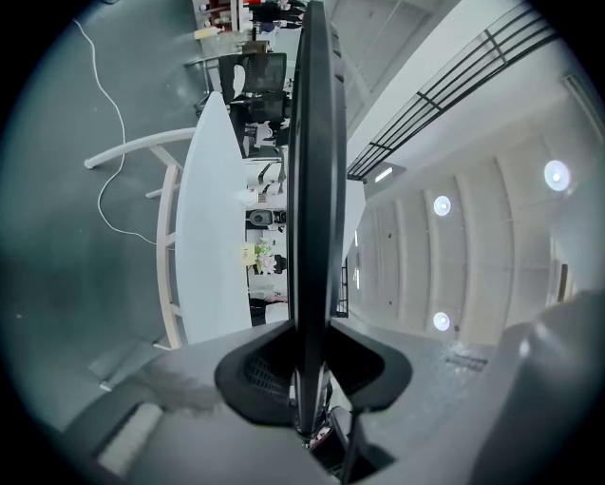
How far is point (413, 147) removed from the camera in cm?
253.7

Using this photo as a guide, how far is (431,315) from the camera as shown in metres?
3.494

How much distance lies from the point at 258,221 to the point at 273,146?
1389 mm

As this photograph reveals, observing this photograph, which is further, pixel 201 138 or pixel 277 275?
pixel 277 275

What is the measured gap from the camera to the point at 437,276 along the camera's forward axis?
352.3 centimetres

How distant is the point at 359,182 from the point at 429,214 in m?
2.711

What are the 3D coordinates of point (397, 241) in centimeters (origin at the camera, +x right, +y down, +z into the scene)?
(385.9, -7.3, 519.0)

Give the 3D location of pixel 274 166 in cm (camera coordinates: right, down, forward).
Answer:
(-50.8, -134.6, 236.5)

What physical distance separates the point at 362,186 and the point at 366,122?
2.223m

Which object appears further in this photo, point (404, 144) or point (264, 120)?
point (404, 144)

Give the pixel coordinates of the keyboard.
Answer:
(309, 190)

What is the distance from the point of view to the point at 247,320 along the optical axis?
2.261 ft

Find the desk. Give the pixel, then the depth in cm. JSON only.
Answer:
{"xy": [202, 238], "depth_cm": 30.9}

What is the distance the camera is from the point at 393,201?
17.409 feet

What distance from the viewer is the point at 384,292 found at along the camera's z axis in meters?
5.715

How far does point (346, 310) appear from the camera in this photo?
201.33 inches

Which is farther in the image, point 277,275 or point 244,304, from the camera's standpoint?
point 277,275

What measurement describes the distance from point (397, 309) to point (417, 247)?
2651mm

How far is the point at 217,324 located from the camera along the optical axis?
0.336 meters
